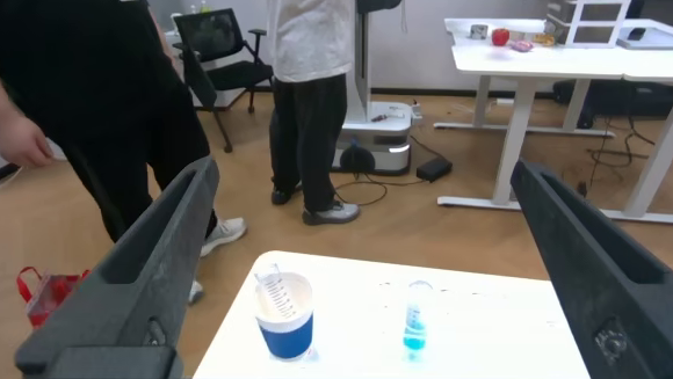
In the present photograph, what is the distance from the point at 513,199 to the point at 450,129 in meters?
0.88

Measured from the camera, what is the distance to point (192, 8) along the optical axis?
3037 mm

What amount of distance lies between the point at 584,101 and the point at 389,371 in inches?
102.73

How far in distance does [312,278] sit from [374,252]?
108.8cm

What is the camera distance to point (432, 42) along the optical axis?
3050 millimetres

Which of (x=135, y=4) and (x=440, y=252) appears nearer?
(x=135, y=4)

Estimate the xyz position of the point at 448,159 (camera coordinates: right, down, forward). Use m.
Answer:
(0.684, -0.184, 2.288)

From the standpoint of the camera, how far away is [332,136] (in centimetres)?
154.3

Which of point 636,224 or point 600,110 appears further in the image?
point 600,110

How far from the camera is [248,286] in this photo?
0.57m

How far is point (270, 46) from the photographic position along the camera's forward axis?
1.41m

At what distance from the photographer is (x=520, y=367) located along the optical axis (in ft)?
1.46

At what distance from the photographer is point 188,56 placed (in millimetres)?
2146

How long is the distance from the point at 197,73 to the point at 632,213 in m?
2.33

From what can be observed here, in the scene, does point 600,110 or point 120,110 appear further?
point 600,110

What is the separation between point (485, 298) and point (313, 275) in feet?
0.83

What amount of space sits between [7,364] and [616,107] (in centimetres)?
367.0

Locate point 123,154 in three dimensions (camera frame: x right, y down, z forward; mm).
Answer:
(-603, -99, 1054)

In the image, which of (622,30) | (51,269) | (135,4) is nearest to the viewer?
(135,4)

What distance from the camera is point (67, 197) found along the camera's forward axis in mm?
2091

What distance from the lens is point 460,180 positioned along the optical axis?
82.54 inches

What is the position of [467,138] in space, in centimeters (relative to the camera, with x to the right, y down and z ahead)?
(87.6, -34.3, 250.8)

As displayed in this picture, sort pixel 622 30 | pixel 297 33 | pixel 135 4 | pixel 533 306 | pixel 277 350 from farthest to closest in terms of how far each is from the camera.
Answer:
pixel 622 30 → pixel 297 33 → pixel 135 4 → pixel 533 306 → pixel 277 350
